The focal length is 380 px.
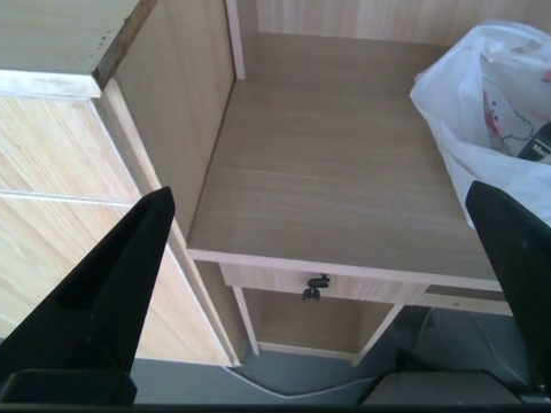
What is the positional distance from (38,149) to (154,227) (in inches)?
9.97

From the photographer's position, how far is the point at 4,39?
0.868 ft

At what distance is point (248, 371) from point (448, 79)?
838 mm

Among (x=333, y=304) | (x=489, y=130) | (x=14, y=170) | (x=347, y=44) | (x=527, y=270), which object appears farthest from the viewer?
(x=333, y=304)

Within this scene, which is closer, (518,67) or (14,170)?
(14,170)

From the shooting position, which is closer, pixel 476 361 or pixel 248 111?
pixel 248 111

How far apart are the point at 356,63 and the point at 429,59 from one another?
130 millimetres

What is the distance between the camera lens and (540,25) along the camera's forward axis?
62.9 cm

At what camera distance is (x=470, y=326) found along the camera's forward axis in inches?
41.78

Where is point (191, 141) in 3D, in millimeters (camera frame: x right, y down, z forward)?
(-97, -74, 443)

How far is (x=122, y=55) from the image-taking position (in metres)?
0.272

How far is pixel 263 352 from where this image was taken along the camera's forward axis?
3.394ft

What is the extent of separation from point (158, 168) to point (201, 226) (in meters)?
0.135

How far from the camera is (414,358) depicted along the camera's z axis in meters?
1.018

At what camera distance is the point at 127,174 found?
323mm

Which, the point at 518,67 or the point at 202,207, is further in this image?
the point at 518,67

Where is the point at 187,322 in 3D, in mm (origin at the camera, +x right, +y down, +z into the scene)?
(-153, 202, 665)

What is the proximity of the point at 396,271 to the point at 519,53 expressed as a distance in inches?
14.56

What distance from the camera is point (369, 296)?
54.4 cm

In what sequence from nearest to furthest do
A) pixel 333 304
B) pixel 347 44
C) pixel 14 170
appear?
pixel 14 170, pixel 347 44, pixel 333 304

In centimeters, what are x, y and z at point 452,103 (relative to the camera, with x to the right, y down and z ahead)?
(24.8, -14.4, 53.8)

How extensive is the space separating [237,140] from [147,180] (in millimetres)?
221

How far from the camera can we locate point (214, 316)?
66.1 cm
